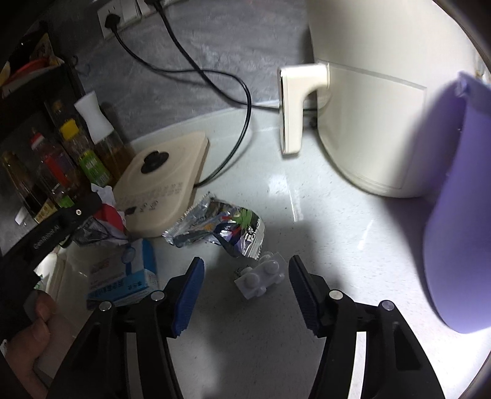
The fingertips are 4.0 cm off the countertop.
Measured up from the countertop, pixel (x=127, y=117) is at 11.1 cm.
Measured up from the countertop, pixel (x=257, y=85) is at 8.8 cm.
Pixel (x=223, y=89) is 9.5 cm above the countertop.
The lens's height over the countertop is 15.9 cm.
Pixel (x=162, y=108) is 9.7 cm above the countertop.
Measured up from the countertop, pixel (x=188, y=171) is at 2.8 cm.
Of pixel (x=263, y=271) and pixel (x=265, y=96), pixel (x=263, y=271) is lower.
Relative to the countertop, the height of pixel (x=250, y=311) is 0.0 cm.
